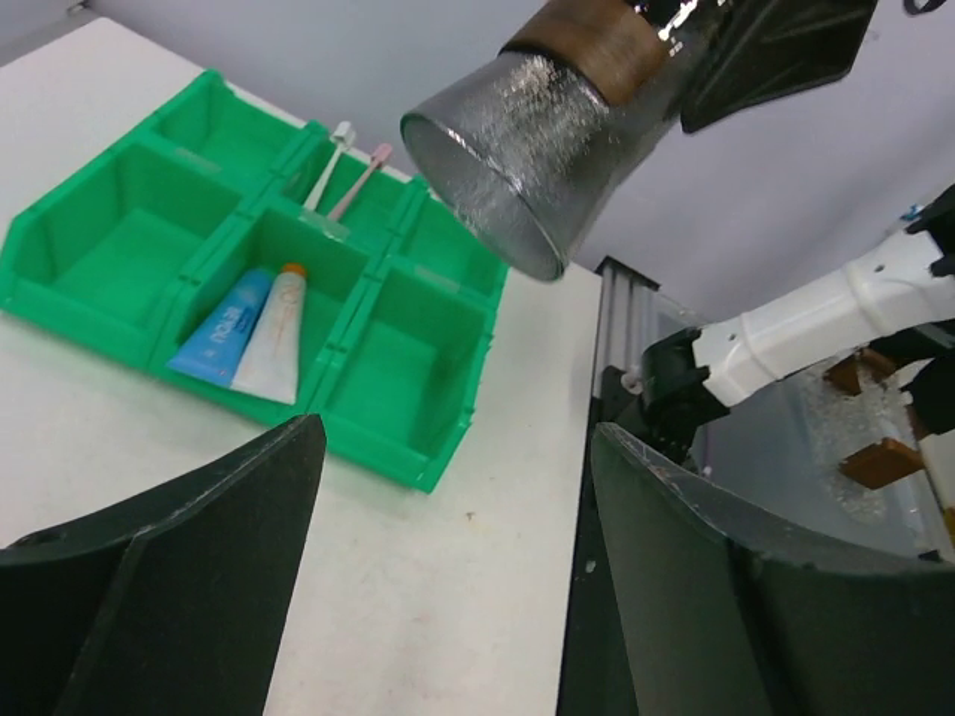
Operator: Not the length, the width: how wide is the toothpaste seen at (211, 357)? Report lengths in cm. Round it. Spell it out.
Robot: Four centimetres.
